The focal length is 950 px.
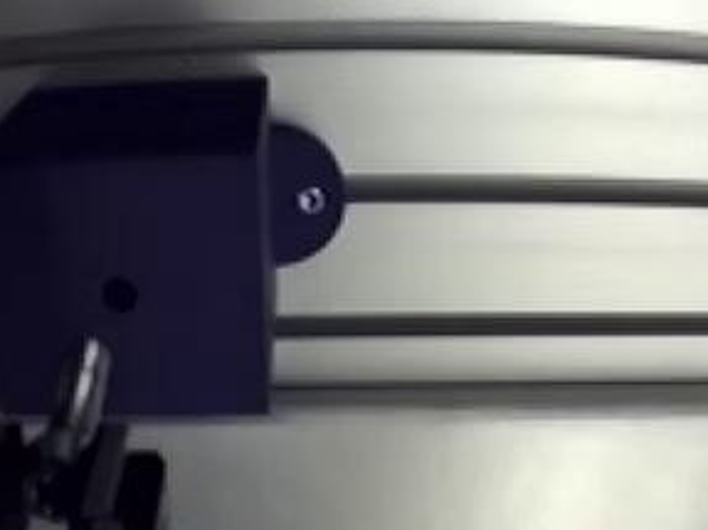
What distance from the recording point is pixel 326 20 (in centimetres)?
27.9

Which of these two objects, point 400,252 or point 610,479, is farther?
point 610,479

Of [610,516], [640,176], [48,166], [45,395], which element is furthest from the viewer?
[610,516]

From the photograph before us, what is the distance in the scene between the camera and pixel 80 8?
0.268m

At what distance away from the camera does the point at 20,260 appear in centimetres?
22.7

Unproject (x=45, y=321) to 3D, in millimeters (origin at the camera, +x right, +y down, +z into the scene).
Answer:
(-79, 14, 235)

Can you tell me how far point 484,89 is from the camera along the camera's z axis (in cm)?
28.7

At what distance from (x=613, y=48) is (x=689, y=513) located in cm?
18.7

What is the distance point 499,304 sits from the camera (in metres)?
0.320

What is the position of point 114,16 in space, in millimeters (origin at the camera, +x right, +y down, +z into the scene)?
(-69, -75, 269)

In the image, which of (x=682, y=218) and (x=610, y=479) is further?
(x=610, y=479)

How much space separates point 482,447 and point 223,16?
0.176m

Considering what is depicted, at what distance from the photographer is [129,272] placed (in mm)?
231

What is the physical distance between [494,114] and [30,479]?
0.186 meters

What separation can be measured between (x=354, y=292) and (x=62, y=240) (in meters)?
0.116

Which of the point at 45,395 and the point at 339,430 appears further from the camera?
the point at 339,430

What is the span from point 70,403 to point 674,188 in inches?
8.52

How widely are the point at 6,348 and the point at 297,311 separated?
108mm

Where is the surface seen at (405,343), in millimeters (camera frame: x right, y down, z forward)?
(18, 27, 326)

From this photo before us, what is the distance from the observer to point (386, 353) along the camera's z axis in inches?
12.93

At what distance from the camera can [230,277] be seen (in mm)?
233

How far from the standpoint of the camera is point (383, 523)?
35.3 cm

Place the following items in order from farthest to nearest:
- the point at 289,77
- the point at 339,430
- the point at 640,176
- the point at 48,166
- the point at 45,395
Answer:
the point at 339,430 → the point at 640,176 → the point at 289,77 → the point at 45,395 → the point at 48,166
